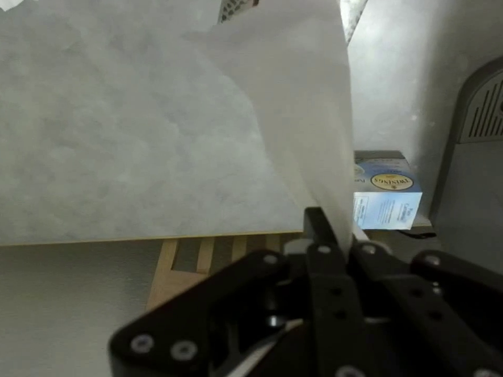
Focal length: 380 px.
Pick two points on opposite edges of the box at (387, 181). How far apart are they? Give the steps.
True size: about 11.1 cm
Opposite edges: (387, 152), (387, 229)
Apparent size = 229 - 152 = 77 px
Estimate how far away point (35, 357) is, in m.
0.678
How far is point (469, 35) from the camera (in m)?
0.443
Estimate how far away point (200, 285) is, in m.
0.108
